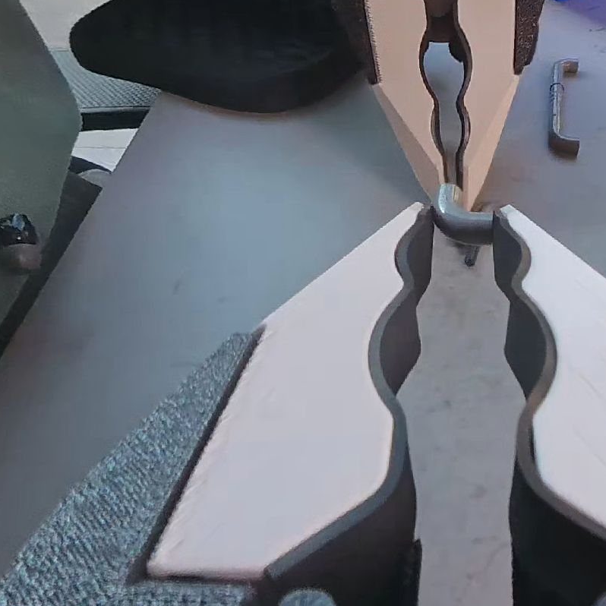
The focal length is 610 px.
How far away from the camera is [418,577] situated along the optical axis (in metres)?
0.179

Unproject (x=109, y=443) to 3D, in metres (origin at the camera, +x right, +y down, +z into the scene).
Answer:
(-0.059, 0.046, 0.230)

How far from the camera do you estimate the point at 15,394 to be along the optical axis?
0.825ft

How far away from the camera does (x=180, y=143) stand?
1.110ft

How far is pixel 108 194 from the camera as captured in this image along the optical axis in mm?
319

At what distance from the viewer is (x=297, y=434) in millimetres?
82

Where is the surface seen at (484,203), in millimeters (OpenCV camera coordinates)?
(85, -47, 273)

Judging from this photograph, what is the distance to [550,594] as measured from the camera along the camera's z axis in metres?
0.166

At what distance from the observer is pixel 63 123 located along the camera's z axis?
308 millimetres

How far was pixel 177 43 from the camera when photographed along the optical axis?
0.367m

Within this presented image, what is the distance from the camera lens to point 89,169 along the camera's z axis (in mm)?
357
